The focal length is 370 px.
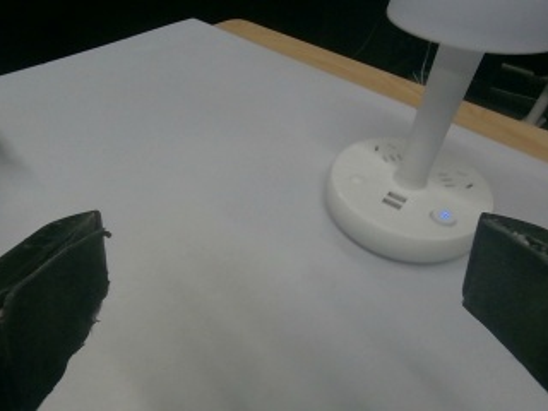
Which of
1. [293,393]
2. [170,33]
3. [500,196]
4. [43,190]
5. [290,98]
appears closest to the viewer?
[293,393]

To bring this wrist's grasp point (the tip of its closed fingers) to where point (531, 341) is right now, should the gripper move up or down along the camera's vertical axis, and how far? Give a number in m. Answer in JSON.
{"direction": "down", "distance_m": 0.020}

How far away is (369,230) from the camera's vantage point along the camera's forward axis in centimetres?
25.5

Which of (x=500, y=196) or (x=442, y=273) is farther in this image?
(x=500, y=196)

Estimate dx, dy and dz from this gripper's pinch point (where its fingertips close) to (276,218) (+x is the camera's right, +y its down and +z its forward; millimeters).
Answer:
(1, 4, 177)

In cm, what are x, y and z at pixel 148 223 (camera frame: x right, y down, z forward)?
(-9.6, 1.4, 27.8)

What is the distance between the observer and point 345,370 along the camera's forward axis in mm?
210

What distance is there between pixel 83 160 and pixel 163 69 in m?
0.192

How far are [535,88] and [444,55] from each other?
2.158m

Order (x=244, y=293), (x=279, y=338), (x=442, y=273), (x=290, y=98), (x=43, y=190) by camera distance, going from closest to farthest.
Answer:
(x=279, y=338) → (x=244, y=293) → (x=442, y=273) → (x=43, y=190) → (x=290, y=98)

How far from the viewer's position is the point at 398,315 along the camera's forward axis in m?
0.236

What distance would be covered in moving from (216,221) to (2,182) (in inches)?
7.57

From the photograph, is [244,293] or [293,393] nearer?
[293,393]

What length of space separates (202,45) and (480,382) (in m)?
0.496

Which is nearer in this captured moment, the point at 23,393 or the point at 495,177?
the point at 23,393

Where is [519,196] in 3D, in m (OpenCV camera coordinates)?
(0.203, -0.008, 0.324)

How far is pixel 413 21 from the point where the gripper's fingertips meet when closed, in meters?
0.140

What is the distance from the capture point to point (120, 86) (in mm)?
428

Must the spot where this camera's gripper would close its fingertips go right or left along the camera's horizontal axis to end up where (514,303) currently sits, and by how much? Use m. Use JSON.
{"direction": "right", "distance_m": 0.049}

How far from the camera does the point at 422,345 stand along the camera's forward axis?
224 millimetres

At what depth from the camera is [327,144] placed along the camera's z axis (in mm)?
363

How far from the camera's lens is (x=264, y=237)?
27.6 centimetres

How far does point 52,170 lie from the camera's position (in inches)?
12.43

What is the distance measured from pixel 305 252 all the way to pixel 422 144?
0.106 metres

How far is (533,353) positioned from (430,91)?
18.8cm

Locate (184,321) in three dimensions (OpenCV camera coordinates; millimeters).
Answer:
(-55, 71, 224)

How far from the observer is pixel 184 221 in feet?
0.927
